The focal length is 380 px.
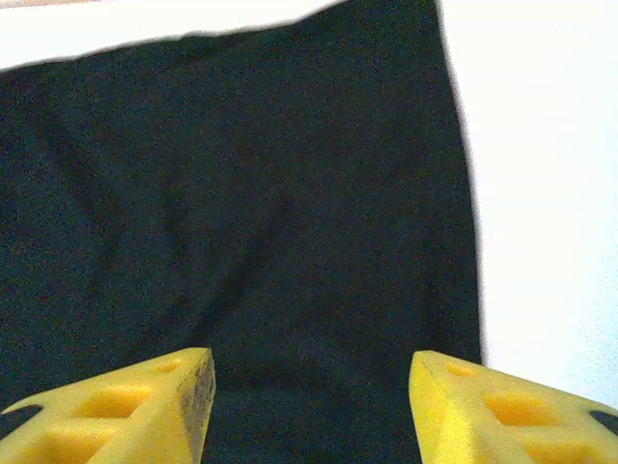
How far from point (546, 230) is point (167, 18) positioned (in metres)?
0.33

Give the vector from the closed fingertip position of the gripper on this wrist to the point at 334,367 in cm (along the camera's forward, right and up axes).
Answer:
(13.7, 1.5, -4.9)

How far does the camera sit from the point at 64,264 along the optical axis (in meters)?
0.28

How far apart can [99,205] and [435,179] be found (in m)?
0.24

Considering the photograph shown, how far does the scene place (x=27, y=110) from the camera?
32.1 cm

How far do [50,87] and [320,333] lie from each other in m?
0.31

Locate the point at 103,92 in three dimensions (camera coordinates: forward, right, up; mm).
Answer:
(309, -167, 115)

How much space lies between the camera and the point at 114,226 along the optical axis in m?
0.28

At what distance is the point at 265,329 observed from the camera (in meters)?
0.24

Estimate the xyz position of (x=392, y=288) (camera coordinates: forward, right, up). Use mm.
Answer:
(233, 53, -35)

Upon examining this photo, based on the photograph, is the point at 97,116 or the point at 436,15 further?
the point at 97,116

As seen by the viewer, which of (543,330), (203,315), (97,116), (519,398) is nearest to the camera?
(519,398)

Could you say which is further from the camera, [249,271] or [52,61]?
[52,61]

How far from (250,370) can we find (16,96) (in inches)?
12.30

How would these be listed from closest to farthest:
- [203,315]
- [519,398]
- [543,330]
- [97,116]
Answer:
[519,398], [543,330], [203,315], [97,116]

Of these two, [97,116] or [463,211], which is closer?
[463,211]

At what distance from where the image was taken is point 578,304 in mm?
214

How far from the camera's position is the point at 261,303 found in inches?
9.68

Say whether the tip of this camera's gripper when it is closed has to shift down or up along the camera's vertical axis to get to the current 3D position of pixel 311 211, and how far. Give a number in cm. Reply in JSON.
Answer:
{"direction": "up", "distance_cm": 4.8}

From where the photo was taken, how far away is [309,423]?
0.23m

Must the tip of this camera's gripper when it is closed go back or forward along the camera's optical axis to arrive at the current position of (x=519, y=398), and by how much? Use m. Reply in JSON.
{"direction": "back", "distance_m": 0.024}

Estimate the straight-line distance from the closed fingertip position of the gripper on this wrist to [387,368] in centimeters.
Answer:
14.8

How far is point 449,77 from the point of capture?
0.833ft

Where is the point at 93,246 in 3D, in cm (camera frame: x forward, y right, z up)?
(28.3, -16.1, -1.0)

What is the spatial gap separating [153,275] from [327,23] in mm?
224

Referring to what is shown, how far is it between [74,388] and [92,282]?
0.24 m

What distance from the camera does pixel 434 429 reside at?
7.8 cm
